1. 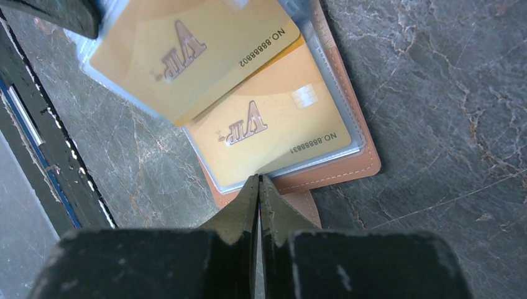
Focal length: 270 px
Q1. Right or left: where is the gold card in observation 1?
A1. left

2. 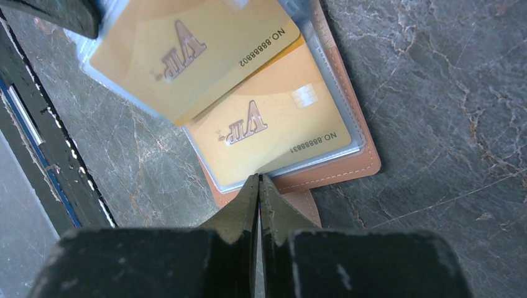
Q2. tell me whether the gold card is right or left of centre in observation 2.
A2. left

